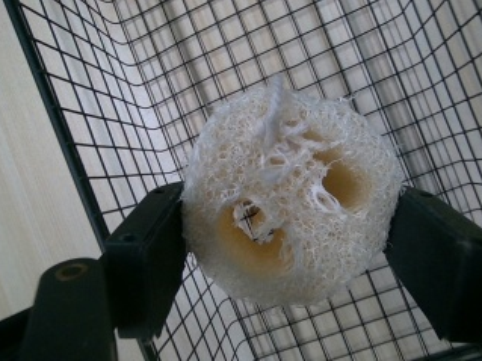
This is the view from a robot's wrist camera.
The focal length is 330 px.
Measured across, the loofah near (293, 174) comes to 0.05 meters.
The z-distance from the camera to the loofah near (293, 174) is 0.07 meters.
